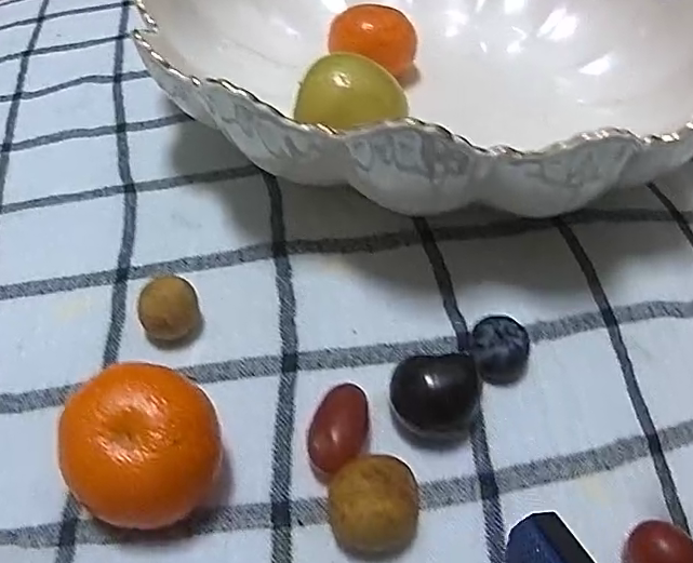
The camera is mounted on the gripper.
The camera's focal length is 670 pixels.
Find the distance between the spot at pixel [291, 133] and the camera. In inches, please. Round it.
8 inches
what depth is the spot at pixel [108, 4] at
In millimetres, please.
417 millimetres
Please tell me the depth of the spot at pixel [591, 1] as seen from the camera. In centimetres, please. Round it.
35 centimetres
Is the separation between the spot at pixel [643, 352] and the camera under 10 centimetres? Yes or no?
no
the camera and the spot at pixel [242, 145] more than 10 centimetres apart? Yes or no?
yes
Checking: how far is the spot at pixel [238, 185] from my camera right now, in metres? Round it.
0.29 metres
